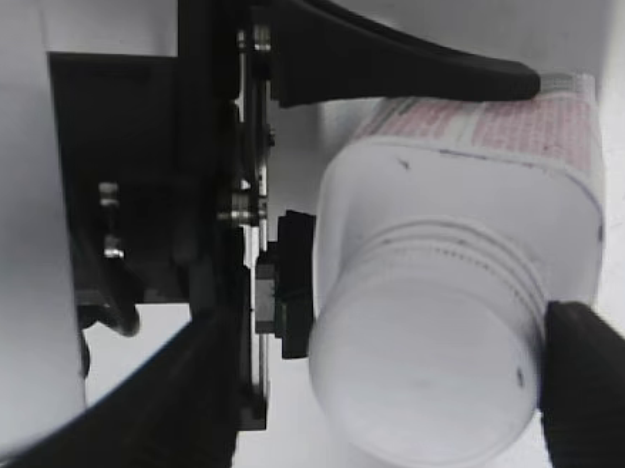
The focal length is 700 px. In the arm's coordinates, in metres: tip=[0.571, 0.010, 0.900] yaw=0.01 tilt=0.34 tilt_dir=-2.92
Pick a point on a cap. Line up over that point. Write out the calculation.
Cap: at (395, 394)
Going straight down, the gripper lands at: (390, 358)
Gap right in the picture ≈ 0.002 m
Gap up in the picture ≈ -0.003 m
Picture right, in the arm's axes = (cos(yaw), sin(yaw)) = (cos(0.01), sin(0.01)) = (1.000, 0.010)
Picture up, in the arm's axes = (-sin(yaw), cos(yaw)) = (-0.010, 1.000)
Move = gap right · picture right + gap up · picture up = 0.002 · (1.000, 0.010) + (-0.003) · (-0.010, 1.000) = (0.002, -0.003) m
New position = tip + move = (0.571, 0.010) + (0.002, -0.003) = (0.573, 0.007) m
Distance to move = √(0.002² + (-0.003)²) = 0.004 m
Lined up before the move (within 0.02 m)? 0.004 < 0.02, so yes
